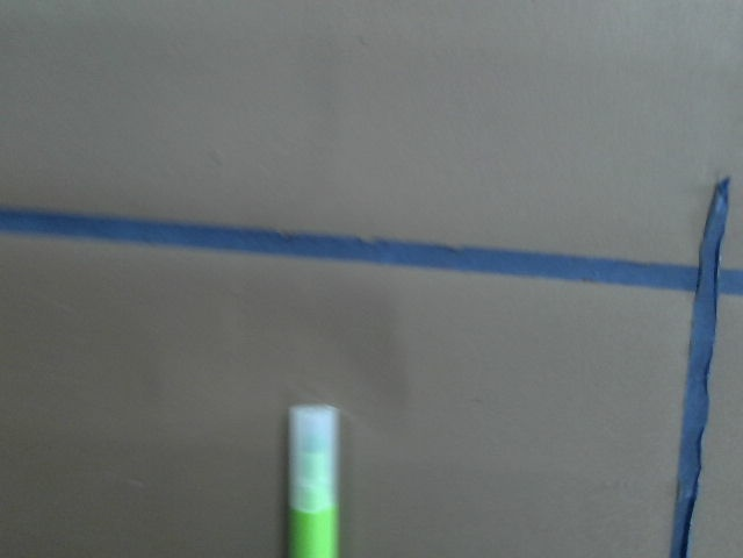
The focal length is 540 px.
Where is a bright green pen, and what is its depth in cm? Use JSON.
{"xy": [315, 501], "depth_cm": 20.8}
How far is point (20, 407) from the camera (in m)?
0.208
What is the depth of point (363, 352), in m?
0.208
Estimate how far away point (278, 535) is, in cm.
20.8
